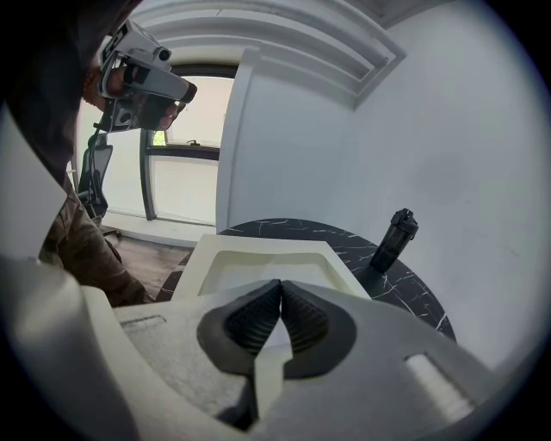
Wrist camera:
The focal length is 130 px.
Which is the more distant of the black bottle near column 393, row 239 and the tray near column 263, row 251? The black bottle
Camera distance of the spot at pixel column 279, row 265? 29.0 cm
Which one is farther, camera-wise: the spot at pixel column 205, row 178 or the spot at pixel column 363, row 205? The spot at pixel column 205, row 178
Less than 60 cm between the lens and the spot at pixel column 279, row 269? Yes
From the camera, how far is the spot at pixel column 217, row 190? 102.9 cm
